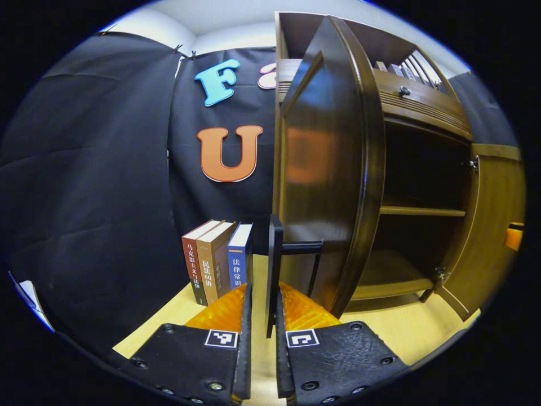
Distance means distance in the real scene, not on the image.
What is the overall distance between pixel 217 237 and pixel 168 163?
22.56 inches

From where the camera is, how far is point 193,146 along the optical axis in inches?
28.75

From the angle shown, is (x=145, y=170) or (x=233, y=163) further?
(x=233, y=163)

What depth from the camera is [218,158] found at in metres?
0.756

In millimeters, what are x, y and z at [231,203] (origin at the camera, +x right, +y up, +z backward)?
(-177, -4, -812)

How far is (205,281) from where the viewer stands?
1.306 feet

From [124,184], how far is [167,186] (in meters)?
0.209

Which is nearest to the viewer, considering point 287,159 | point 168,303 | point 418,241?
point 287,159

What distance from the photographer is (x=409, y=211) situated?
11.82 inches

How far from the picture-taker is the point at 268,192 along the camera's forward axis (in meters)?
0.801

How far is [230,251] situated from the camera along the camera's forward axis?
0.362 meters

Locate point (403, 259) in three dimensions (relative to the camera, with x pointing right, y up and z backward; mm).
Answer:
(542, -256, -554)

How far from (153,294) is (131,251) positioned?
0.983ft

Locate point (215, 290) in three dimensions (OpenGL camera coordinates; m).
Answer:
(-0.141, -0.255, -0.400)

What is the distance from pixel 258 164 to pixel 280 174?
474 mm

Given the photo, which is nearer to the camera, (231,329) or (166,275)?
(231,329)

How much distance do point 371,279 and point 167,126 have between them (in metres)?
1.032

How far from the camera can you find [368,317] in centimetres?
37.4

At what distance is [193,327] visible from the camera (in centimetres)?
6.3

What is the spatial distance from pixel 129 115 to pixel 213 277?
2.375 feet

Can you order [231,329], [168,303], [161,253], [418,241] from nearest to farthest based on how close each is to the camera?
[231,329]
[168,303]
[418,241]
[161,253]

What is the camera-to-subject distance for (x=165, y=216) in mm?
713
